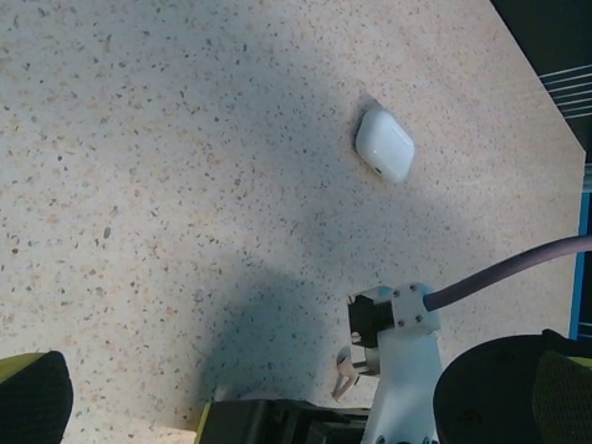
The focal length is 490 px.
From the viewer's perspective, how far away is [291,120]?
326 mm

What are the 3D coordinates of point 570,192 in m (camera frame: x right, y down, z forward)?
(0.422, -0.046, 0.738)

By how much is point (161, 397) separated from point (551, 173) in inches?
24.73

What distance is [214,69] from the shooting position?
0.924ft

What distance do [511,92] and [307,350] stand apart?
1.434 feet

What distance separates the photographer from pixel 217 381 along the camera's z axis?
283 mm

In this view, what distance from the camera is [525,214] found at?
610 millimetres

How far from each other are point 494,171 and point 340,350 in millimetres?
310

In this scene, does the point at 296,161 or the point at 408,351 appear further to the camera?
the point at 296,161

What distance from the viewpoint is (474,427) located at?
13.4 cm

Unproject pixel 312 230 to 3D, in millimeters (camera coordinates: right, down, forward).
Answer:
(12, 6, 339)

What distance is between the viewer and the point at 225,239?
288 millimetres

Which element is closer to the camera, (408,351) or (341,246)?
(408,351)

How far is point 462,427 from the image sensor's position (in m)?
0.135

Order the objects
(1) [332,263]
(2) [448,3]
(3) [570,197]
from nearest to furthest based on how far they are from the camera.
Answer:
(1) [332,263], (2) [448,3], (3) [570,197]

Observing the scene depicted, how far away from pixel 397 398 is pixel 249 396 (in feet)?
0.374

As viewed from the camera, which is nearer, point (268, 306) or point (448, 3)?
point (268, 306)

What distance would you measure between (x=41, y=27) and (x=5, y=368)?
0.185m

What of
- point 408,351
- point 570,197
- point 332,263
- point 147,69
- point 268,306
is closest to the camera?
point 408,351

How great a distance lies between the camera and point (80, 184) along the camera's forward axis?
229 millimetres

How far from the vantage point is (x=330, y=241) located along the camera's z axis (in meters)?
0.352

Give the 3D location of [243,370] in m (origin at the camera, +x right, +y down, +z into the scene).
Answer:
(-0.032, 0.089, 0.297)

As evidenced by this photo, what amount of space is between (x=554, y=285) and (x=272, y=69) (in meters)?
0.561
